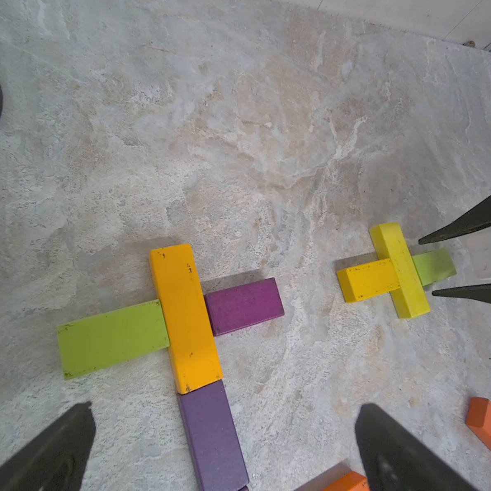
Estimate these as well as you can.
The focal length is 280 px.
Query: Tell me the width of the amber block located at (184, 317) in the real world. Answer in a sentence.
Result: My estimate is 28 millimetres.
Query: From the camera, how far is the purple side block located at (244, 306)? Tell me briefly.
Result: Roughly 199 millimetres from the viewpoint.
